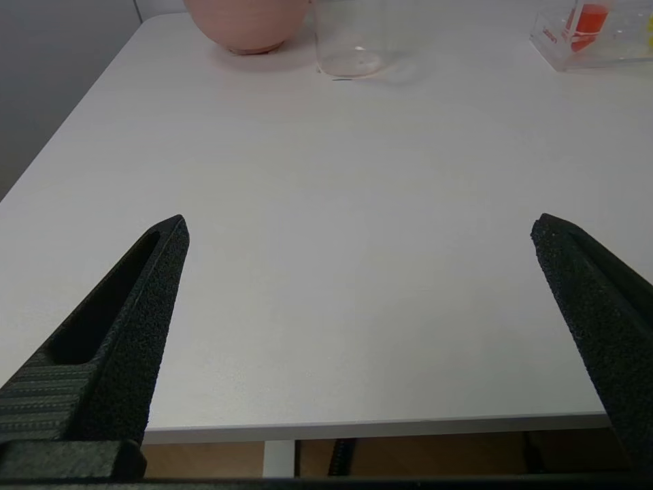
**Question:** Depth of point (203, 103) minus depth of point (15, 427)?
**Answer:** Roughly 36.9 cm.

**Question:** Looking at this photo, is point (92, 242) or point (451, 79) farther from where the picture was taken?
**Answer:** Point (451, 79).

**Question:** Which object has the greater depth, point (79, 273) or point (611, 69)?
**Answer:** Point (611, 69).

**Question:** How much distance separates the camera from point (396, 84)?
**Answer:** Roughly 42.9 cm.

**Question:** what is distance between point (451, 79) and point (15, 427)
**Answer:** Roughly 44.2 cm.

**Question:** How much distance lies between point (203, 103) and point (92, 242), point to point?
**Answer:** Roughly 18.8 cm.

